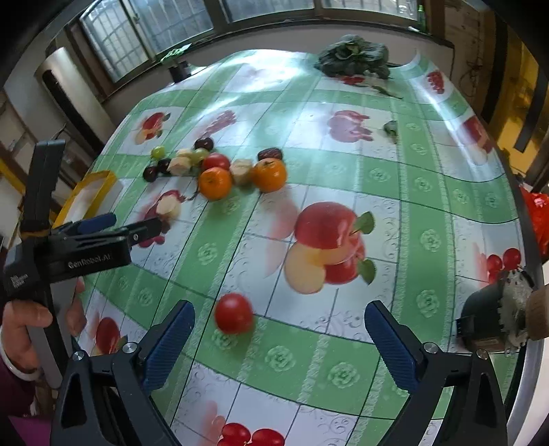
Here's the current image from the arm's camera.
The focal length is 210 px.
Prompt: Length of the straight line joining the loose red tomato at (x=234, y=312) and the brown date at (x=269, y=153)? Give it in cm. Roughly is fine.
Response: 17 centimeters

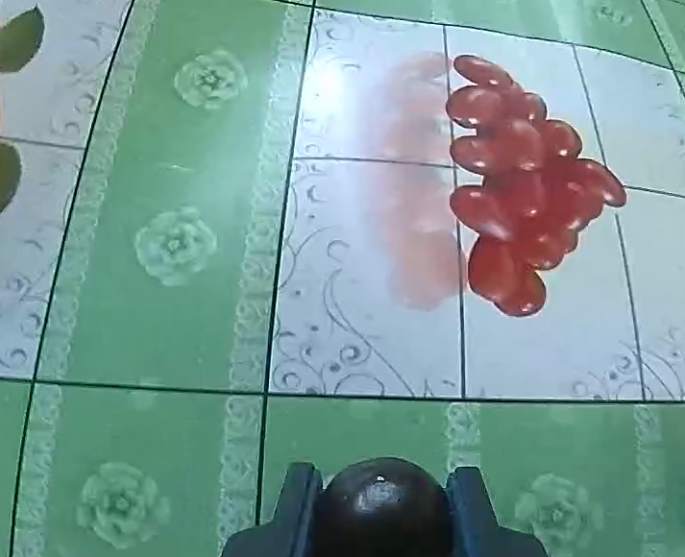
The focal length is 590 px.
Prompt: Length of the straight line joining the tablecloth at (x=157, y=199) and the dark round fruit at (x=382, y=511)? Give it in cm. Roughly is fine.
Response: 10 centimeters

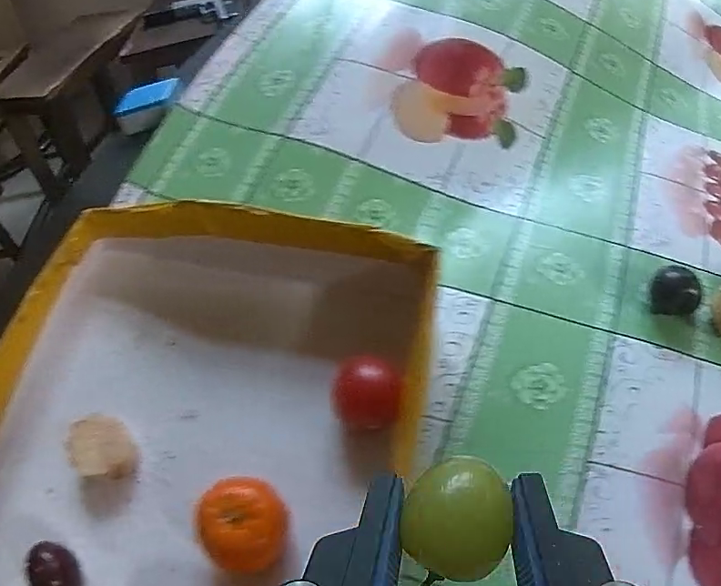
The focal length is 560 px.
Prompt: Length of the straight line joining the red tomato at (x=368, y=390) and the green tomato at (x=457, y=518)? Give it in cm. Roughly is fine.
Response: 11 centimeters

